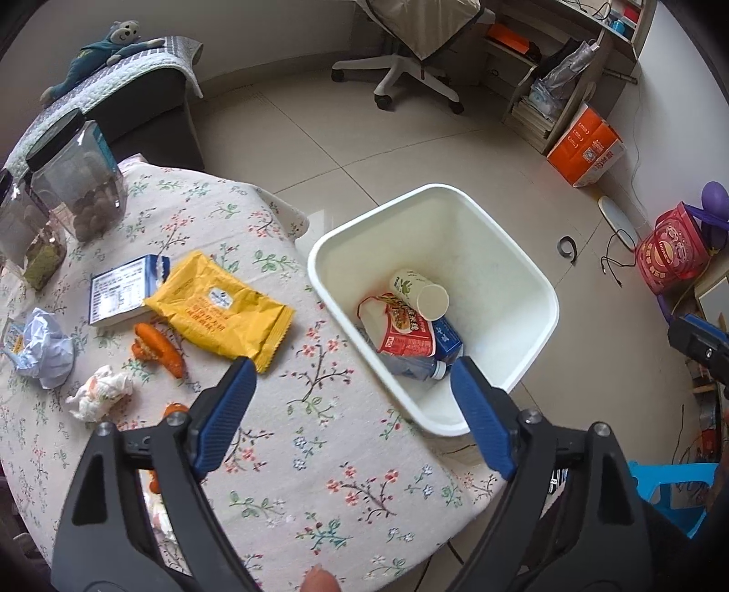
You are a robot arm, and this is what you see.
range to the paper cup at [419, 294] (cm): 40.1
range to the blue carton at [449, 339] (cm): 44.7
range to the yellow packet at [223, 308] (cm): 22.2
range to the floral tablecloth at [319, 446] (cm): 18.6
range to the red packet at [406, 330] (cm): 40.2
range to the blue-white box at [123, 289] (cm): 20.7
